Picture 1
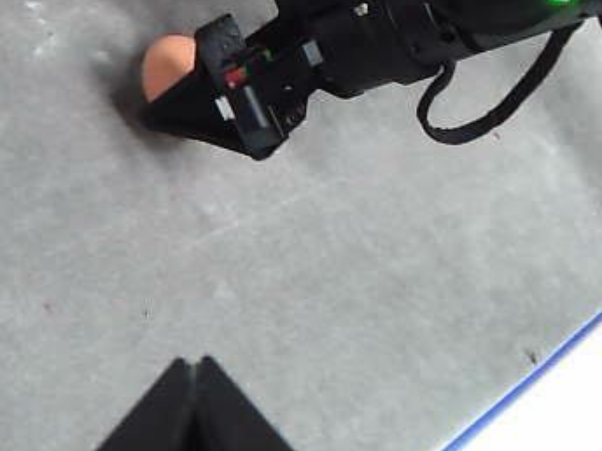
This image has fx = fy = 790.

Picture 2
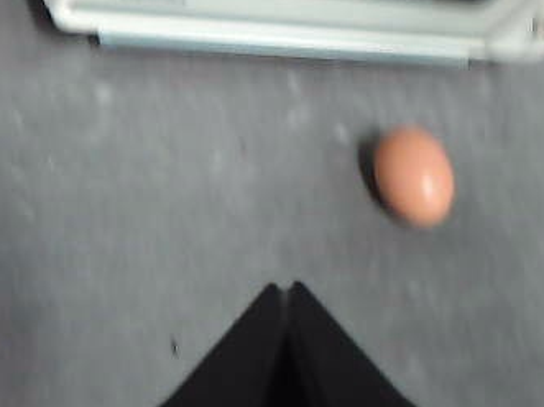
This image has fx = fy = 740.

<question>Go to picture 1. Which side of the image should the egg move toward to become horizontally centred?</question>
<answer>right</answer>
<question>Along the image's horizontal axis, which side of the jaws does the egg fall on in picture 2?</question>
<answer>right</answer>
